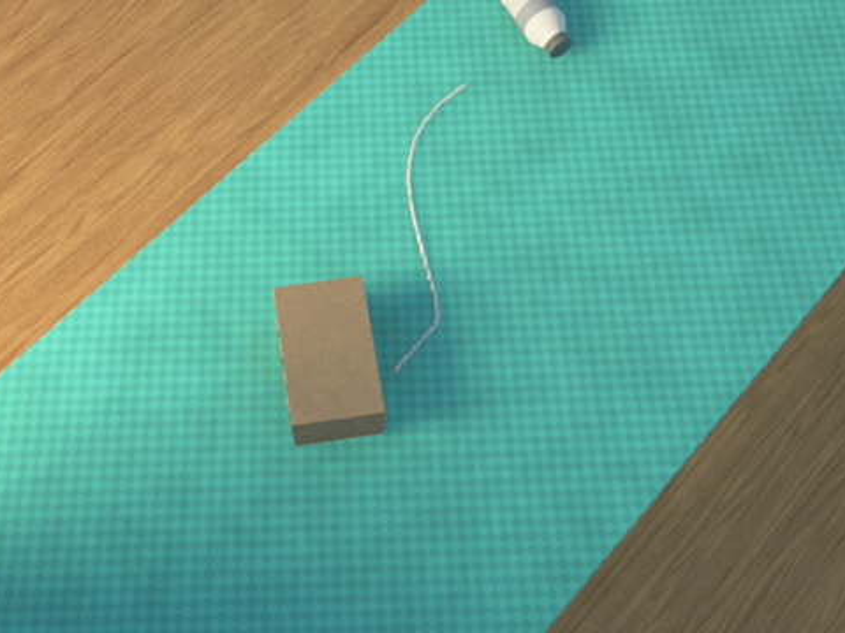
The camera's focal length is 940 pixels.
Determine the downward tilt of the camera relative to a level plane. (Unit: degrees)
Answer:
67°.
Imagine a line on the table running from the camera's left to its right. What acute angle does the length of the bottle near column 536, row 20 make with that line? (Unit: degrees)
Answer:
62°.
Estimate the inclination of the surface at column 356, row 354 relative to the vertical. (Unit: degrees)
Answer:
90°.
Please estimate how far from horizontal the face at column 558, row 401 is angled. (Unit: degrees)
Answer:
0°.
